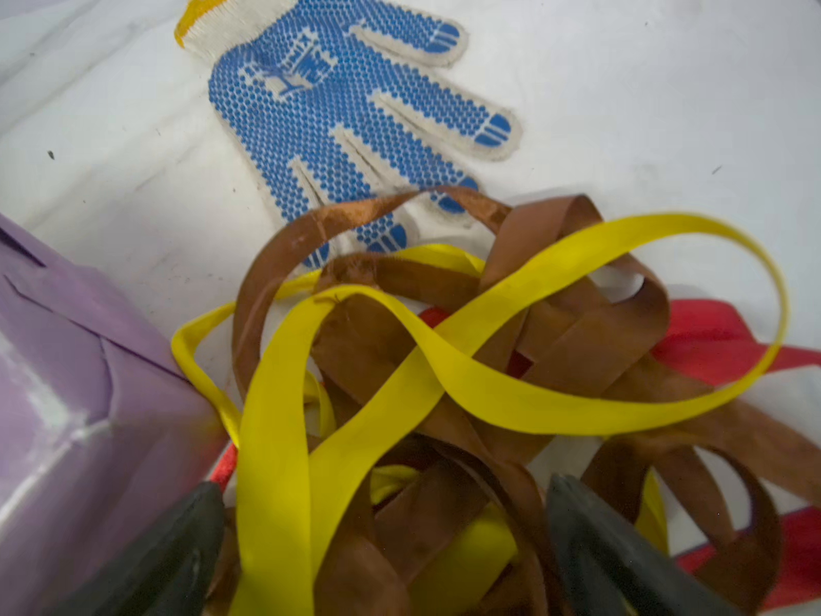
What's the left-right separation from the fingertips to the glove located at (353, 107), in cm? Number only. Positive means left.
1.7

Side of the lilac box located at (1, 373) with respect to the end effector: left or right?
left

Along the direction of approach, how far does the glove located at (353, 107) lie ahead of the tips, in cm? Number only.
15.1

